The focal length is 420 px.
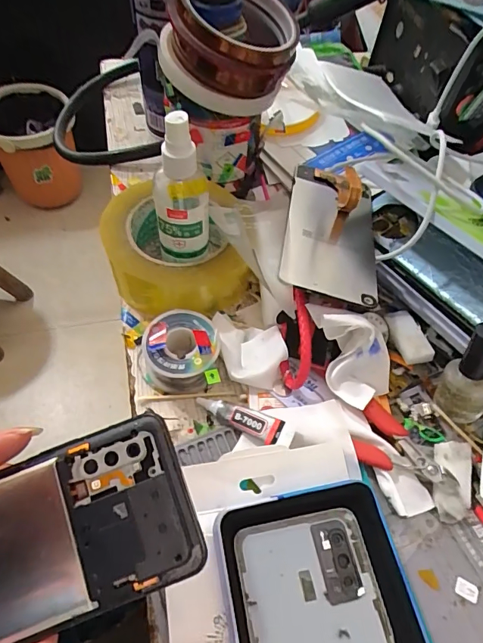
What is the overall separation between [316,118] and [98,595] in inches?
17.24

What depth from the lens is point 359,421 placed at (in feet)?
0.930

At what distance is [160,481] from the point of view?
0.195 meters

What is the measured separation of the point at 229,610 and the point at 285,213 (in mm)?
267

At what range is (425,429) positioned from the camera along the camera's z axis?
299 mm

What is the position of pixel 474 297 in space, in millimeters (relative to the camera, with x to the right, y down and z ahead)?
(171, -18, 310)

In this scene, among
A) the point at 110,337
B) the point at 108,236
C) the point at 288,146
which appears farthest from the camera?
the point at 110,337

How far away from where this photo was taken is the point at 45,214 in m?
1.446

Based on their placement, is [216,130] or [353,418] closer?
[353,418]

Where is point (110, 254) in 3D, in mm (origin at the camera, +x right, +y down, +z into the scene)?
(-99, -50, 318)

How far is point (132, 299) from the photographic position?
0.342 metres

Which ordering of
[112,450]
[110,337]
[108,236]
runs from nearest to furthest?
[112,450] < [108,236] < [110,337]

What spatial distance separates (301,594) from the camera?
227mm

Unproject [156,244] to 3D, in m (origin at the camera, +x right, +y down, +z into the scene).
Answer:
(-0.079, -0.071, 0.391)

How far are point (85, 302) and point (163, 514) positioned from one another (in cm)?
110.2

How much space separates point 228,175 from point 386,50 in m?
0.330

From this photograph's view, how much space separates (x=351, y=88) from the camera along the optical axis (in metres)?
0.529

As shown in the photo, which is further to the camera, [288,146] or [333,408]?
[288,146]

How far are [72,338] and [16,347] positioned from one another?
155 mm

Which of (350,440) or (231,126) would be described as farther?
(231,126)

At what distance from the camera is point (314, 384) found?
309 mm

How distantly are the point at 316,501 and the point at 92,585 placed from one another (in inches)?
5.00

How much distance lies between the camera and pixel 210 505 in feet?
0.827
